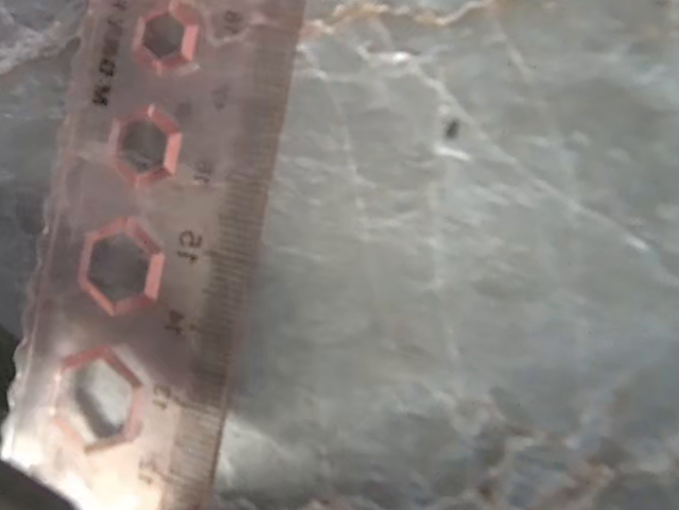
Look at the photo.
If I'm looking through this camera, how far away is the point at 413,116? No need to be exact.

~4 in

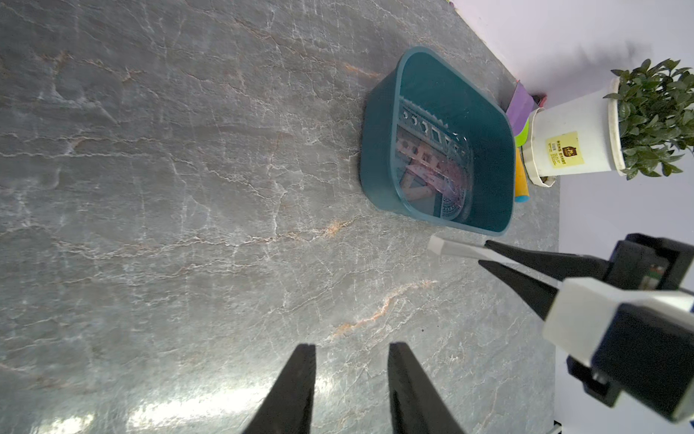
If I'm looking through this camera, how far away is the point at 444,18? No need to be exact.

~15 in

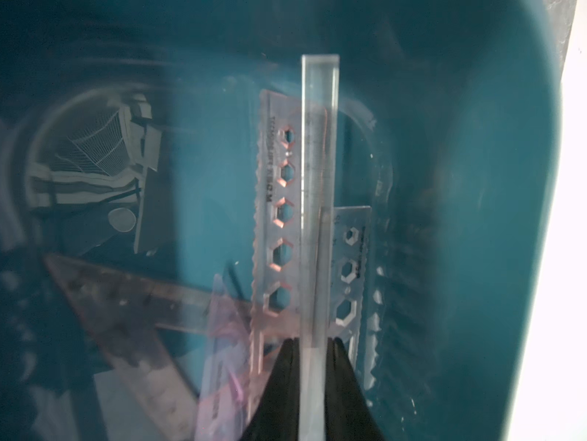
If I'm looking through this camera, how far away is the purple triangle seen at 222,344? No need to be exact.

~4 in

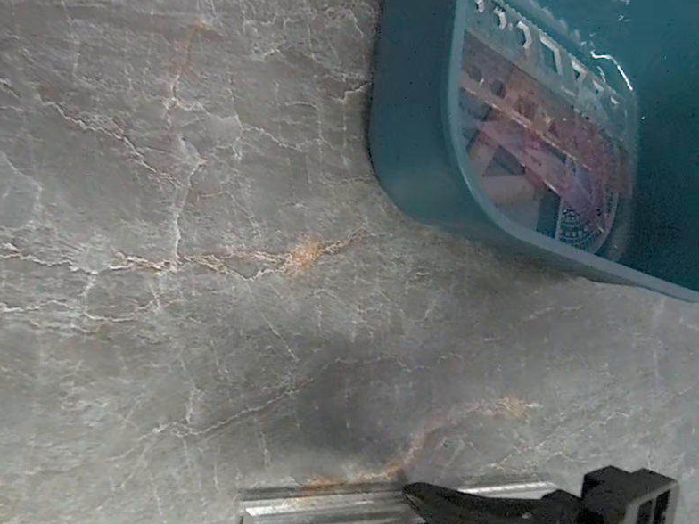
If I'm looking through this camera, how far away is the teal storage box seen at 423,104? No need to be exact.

~10 in

